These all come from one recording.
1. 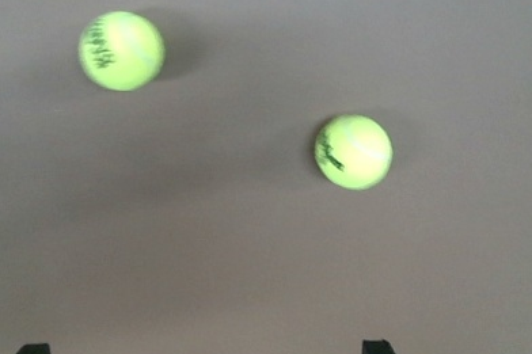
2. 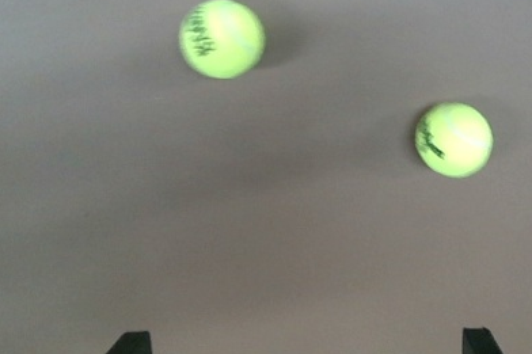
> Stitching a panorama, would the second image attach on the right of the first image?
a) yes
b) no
b) no
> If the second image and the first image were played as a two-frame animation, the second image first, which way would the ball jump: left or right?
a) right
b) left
b) left
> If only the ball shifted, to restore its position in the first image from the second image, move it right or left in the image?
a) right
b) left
b) left
